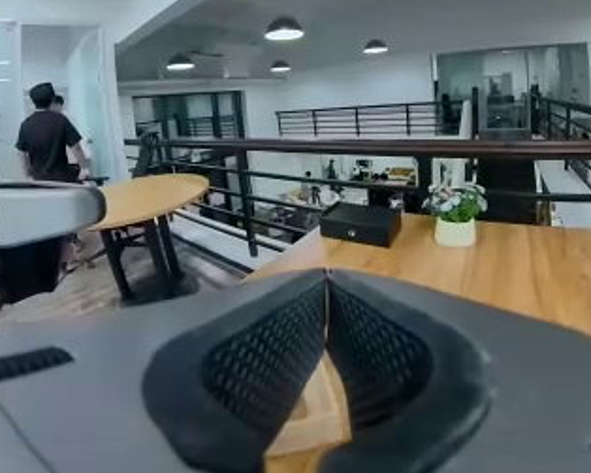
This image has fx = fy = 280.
- z offset the surface at 136,19 from the surface at 533,146: 1.34 meters
- estimated depth of the surface at 420,232: 0.92 meters
- true distance the surface at 533,146 to the surface at 420,232: 0.59 meters
- the surface at 582,170 depth: 2.36 meters
- far object the surface at 149,61 vs the surface at 81,10: the surface at 149,61
- the surface at 121,74 depth from viewpoint: 4.72 meters
- Distance (the surface at 582,170, the surface at 136,19): 5.33 meters
